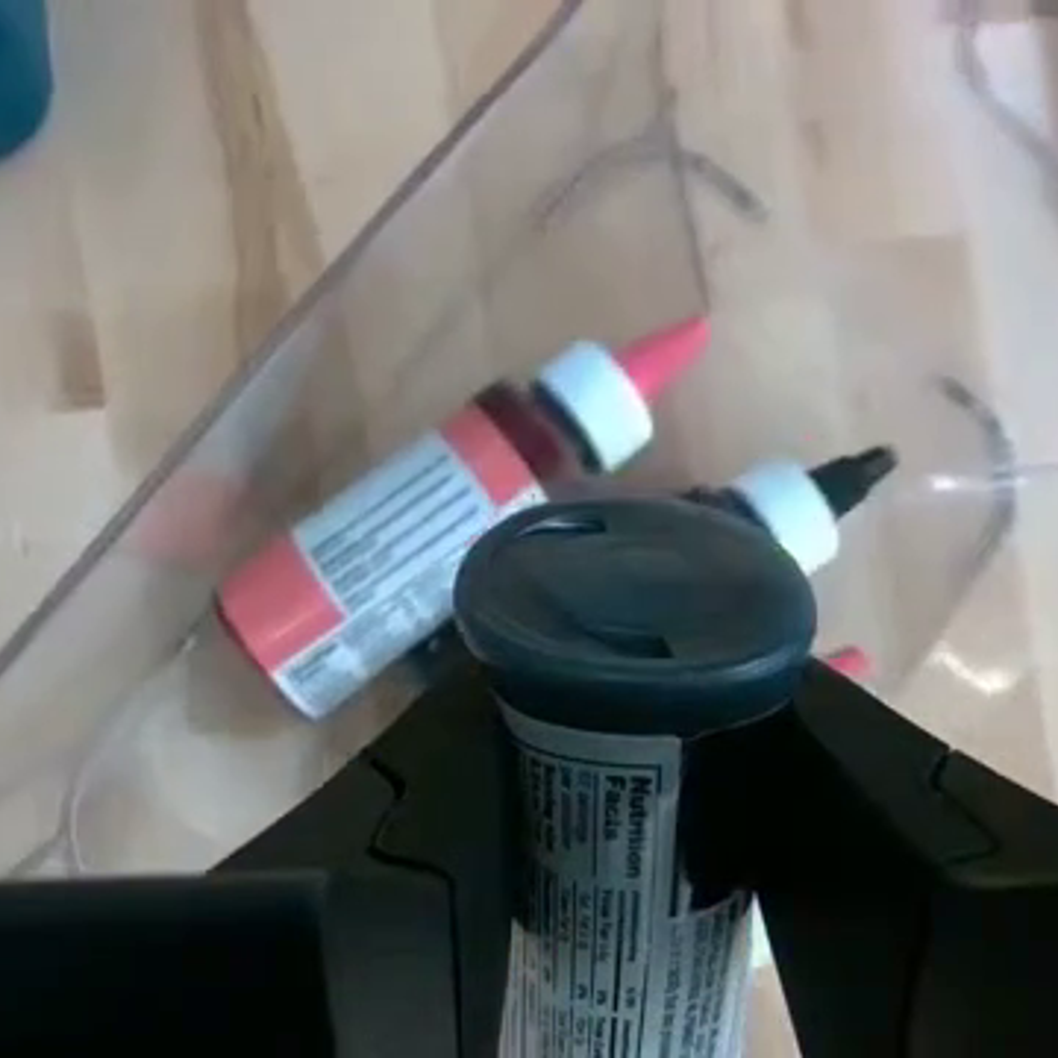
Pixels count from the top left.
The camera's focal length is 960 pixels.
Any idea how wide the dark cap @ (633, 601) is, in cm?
3.1
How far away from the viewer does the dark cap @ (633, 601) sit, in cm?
8.3
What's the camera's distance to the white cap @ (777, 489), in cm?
20.8
